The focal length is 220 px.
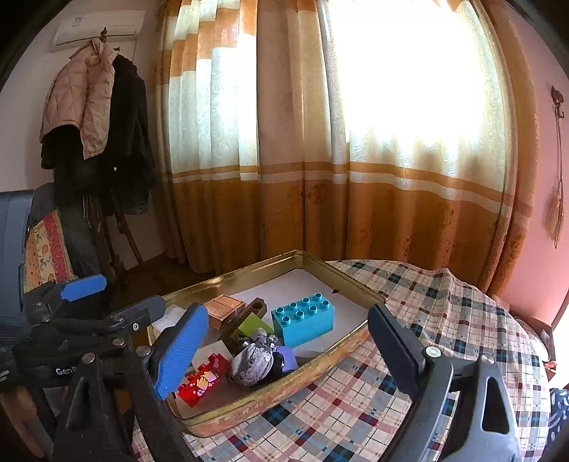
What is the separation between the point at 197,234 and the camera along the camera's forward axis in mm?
1322

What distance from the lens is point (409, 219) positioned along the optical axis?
595 mm

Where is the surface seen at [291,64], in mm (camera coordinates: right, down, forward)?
(15, -630, 567)

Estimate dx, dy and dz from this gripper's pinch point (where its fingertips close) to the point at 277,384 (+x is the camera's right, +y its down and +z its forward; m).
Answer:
(-0.010, 0.087, 0.036)

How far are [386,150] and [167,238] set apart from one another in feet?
5.383

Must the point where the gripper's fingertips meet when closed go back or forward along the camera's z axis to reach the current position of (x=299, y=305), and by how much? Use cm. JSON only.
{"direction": "forward", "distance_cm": 10.5}

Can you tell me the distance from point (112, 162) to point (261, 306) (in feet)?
3.572

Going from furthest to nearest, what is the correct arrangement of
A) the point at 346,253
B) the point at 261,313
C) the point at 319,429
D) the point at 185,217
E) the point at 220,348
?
the point at 185,217 → the point at 346,253 → the point at 261,313 → the point at 220,348 → the point at 319,429

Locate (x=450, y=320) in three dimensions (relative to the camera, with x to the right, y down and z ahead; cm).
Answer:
(26.5, 12.1, 26.6)

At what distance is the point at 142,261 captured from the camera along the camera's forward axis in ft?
3.842

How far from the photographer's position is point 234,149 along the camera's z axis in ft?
3.061

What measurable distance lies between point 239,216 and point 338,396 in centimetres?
92.0

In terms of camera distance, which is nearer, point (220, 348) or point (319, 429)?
point (319, 429)

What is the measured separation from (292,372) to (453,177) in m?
0.611

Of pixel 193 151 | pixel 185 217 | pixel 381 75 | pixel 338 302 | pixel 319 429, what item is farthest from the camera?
pixel 185 217

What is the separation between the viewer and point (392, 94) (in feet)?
1.578

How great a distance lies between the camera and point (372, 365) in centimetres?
22.7

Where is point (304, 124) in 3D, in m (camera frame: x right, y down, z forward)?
(0.061, -0.419, 0.680)

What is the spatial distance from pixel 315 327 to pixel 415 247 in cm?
55.9

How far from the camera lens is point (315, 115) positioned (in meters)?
0.654

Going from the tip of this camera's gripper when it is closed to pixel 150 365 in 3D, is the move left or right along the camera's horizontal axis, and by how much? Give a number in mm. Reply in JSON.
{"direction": "left", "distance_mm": 54}

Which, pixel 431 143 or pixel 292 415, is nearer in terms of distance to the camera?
pixel 292 415

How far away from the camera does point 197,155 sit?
108.4 cm

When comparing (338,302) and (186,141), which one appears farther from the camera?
(186,141)

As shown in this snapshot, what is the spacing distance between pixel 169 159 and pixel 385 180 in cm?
130.7

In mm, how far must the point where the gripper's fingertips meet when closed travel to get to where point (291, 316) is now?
96

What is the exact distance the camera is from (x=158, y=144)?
120.8 centimetres
